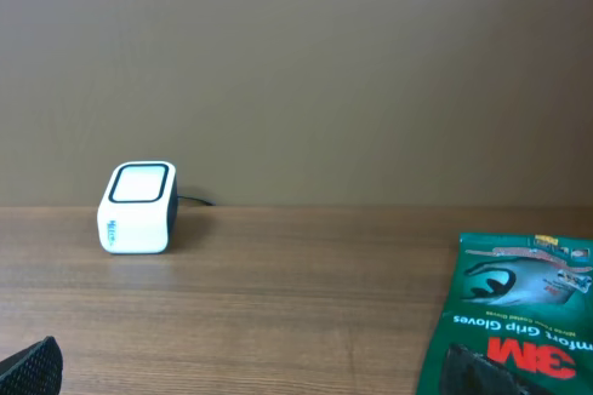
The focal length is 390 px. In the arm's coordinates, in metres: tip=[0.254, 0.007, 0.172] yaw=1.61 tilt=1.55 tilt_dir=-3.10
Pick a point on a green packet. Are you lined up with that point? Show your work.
Green packet: pixel (523, 313)
Going straight down, the gripper lands: below the image
Error right in the image ≈ 0.242 m
Error up in the image ≈ 0.213 m
Image right, in the arm's axes = (cos(yaw), sin(yaw)) = (cos(1.61), sin(1.61)) = (-0.039, 0.999)
Image up, in the arm's axes = (-sin(yaw), cos(yaw)) = (-0.999, -0.039)
Move = error right * image right + error up * image up = 0.242 * (-0.039, 0.999) + 0.213 * (-0.999, -0.039) = (-0.222, 0.233) m
Target = tip + move = (0.254, 0.007) + (-0.222, 0.233) = (0.032, 0.240) m
Length of the move = sqrt((-0.222)^2 + 0.233^2) = 0.322 m
Lined up (within 0.02 m)? 0.322 >= 0.02, so no
